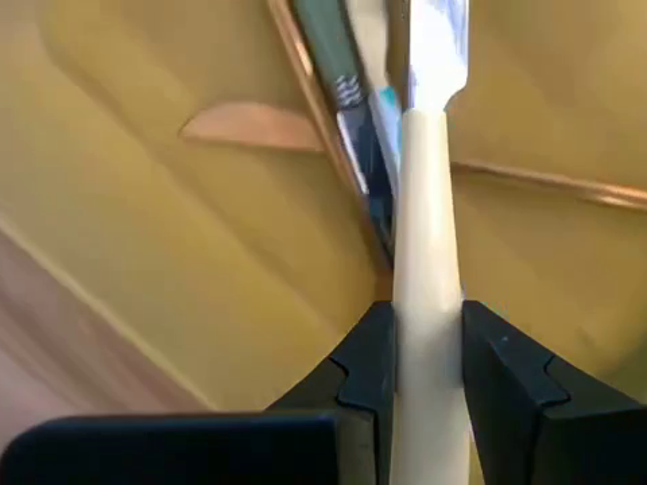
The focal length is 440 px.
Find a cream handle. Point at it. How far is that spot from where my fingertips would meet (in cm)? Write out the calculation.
Where the fingertips would meet: at (429, 318), depth ~ 10.9 cm
Cream handle: at (432, 422), depth ~ 9.3 cm
Forward = object depth - fingertip depth = 9.3 - 10.9 = -1.6 cm
Right of the fingertips ~ -0.1 cm
Down from the fingertips ~ 2.0 cm
Distance = sqrt(forward**2 + right**2 + down**2) = sqrt((-1.6)**2 + (-0.1)**2 + 2.0**2) = 2.6 cm
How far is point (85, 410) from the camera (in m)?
0.17
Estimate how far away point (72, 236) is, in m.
0.16
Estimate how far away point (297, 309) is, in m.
0.16
